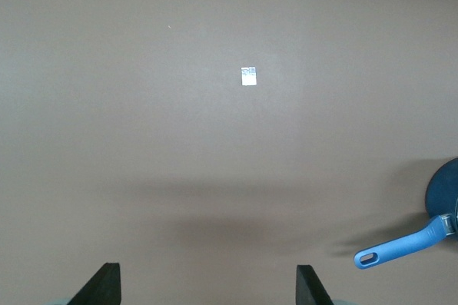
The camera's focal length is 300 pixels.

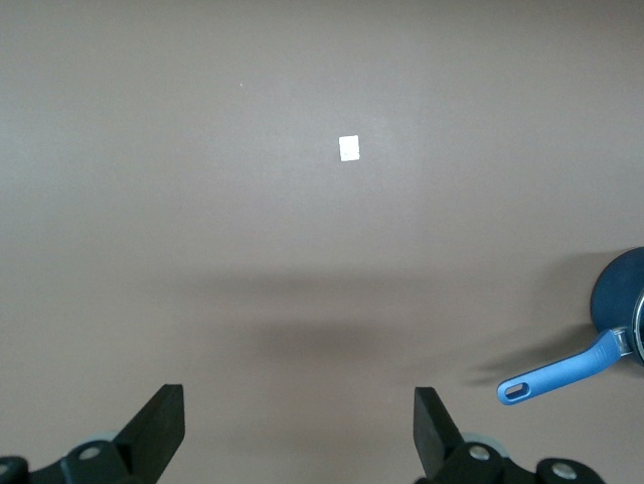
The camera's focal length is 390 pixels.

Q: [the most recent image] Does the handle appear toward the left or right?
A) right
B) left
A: A) right
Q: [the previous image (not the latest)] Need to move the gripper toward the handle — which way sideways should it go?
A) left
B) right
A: B) right
